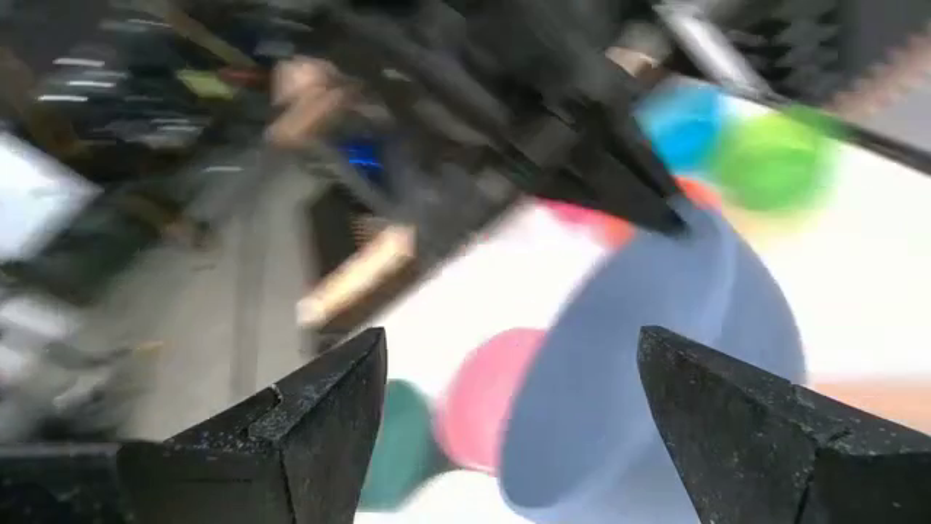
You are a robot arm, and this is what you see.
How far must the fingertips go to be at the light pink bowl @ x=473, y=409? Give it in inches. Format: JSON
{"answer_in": 17.0}
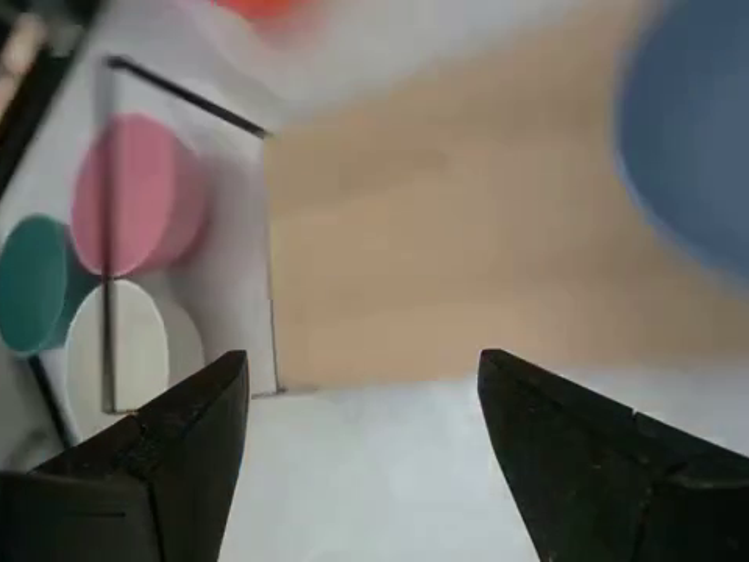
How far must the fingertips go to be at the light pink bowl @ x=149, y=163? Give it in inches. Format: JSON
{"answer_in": 17.1}
